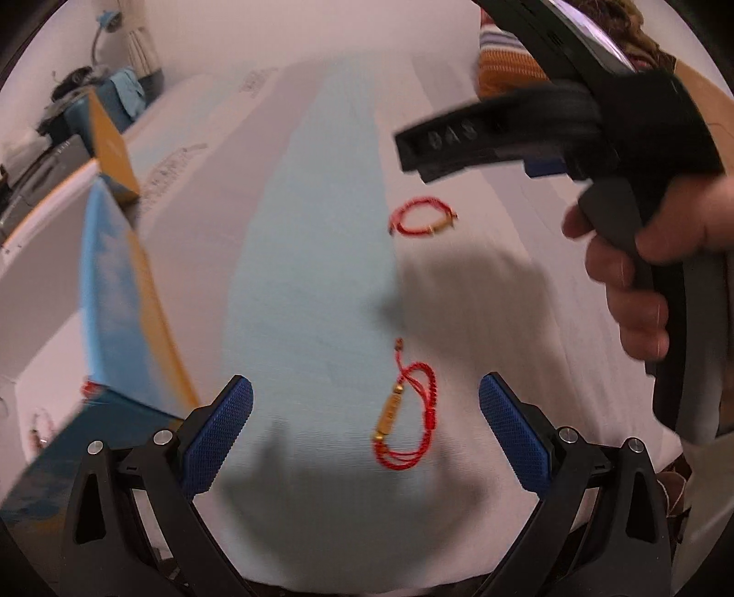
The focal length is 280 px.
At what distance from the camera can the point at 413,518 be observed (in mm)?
145

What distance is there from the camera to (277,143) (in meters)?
0.402

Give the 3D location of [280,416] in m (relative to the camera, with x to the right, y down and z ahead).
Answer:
(-0.059, 0.079, 0.179)

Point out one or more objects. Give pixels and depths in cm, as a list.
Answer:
- striped bed sheet (312, 257): 25.4 cm

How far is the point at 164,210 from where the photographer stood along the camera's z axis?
304 mm

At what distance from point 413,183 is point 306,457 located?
0.319m

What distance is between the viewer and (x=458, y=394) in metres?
0.192

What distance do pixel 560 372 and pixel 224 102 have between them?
93.9 centimetres

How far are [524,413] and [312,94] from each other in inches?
30.29

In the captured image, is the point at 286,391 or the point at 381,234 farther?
the point at 381,234

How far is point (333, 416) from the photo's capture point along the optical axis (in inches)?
7.13

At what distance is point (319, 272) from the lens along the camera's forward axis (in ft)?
0.804

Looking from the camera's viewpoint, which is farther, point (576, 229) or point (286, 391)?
point (286, 391)

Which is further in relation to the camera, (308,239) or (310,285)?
(308,239)

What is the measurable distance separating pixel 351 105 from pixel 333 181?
0.340 meters

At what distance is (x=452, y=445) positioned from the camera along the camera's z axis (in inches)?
6.78

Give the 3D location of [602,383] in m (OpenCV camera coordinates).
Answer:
(0.227, 0.078, 0.192)

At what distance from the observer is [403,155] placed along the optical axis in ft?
0.363
